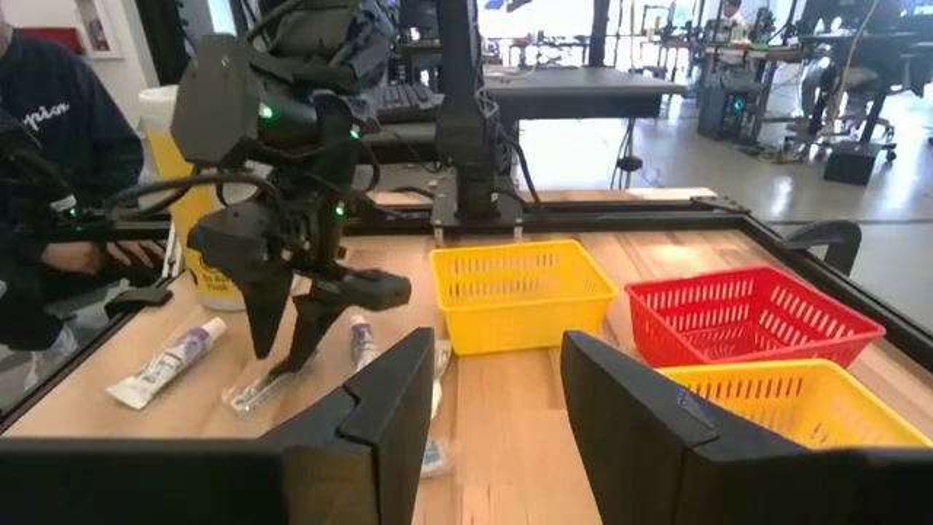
Fingertips to the yellow basket seen at (506, 315), what's the distance in cm? A rough figure will do.
=> 29 cm.
How much do the fingers need to go left or right to get in line with the red basket seen at (734, 315) in cm? A rough figure will do.
=> Right by 24 cm.
What is the remaining forward travel for the fingers to reach the red basket seen at (734, 315) in cm? A rough figure will do.
=> 29 cm.
